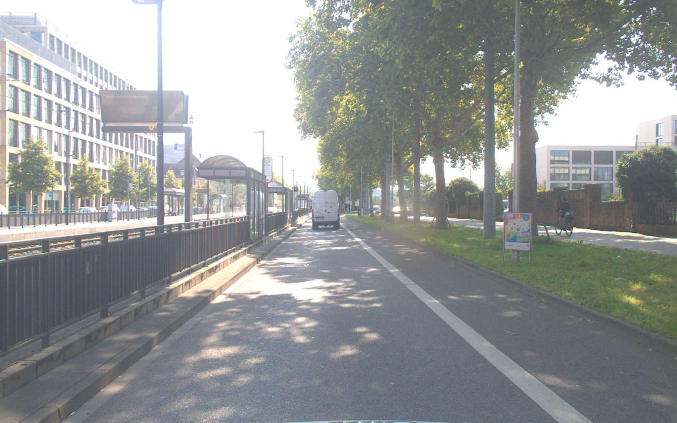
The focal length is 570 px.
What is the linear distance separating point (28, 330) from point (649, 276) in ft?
34.9

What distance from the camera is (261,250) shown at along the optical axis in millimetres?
19581

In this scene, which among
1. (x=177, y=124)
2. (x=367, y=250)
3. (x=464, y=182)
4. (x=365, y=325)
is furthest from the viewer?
(x=464, y=182)

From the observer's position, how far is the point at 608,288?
9.65m

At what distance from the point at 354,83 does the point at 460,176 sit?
38.8 metres

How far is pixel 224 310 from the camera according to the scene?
29.0 feet

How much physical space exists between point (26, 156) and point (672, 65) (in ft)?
189

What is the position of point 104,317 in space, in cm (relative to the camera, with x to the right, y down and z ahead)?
(-268, 115, 658)

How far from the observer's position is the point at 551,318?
310 inches

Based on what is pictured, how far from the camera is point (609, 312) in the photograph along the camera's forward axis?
7869 mm

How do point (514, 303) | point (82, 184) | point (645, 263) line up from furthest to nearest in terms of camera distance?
point (82, 184) > point (645, 263) > point (514, 303)

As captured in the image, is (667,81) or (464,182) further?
(464,182)

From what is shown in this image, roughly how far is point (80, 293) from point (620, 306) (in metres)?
7.05

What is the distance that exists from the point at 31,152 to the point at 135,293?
57.2 m

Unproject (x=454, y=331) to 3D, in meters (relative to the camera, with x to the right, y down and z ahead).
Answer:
(1.46, 1.43, 7.18)

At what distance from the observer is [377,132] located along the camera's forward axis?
5143 centimetres

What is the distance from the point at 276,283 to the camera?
12016mm

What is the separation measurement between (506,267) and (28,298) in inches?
397

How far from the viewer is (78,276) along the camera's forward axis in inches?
234

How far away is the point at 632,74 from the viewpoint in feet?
74.3

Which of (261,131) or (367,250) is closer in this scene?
(367,250)

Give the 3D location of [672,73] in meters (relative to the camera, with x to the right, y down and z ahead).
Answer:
(11.58, -4.55, 19.72)

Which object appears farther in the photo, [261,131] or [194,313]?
[261,131]
